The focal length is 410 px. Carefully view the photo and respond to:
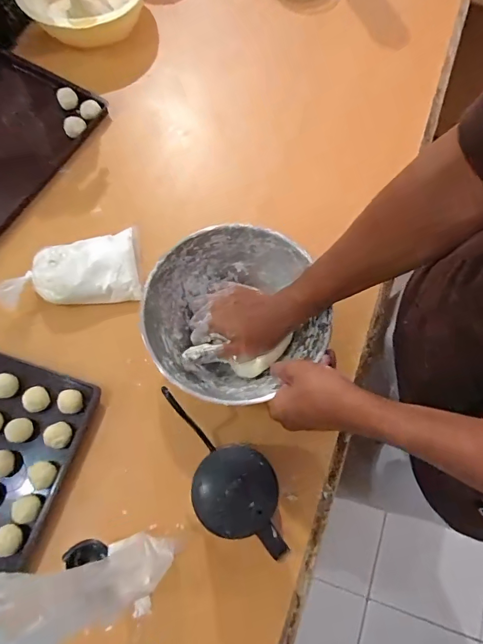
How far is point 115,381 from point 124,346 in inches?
1.90

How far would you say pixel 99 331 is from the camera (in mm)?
546

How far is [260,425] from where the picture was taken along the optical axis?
509mm

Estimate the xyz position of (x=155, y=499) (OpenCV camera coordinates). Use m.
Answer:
(-0.102, 0.211, 0.489)

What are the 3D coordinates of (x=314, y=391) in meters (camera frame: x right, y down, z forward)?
(0.070, 0.067, 0.394)

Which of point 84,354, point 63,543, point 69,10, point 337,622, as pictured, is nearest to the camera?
point 63,543

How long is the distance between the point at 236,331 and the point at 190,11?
0.68 m

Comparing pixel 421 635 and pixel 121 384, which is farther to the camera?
pixel 421 635

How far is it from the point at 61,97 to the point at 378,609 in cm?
135.8

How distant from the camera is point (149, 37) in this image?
0.79m

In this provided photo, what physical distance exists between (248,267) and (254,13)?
0.58m

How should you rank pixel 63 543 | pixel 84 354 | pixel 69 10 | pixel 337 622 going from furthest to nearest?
pixel 337 622
pixel 69 10
pixel 84 354
pixel 63 543

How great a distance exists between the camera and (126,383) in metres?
0.53

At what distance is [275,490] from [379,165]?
38.29 inches

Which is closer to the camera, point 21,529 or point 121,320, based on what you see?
point 21,529

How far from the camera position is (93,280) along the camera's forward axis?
1.775ft

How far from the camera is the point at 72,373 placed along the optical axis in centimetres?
51.3

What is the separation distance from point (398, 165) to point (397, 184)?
34.04 inches

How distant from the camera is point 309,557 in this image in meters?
0.47

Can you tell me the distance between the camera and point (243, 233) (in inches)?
20.72

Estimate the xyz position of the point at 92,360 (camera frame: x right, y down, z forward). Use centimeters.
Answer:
(-19.0, 4.9, 52.5)

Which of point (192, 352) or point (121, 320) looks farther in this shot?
point (121, 320)

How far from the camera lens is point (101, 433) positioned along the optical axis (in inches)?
19.92
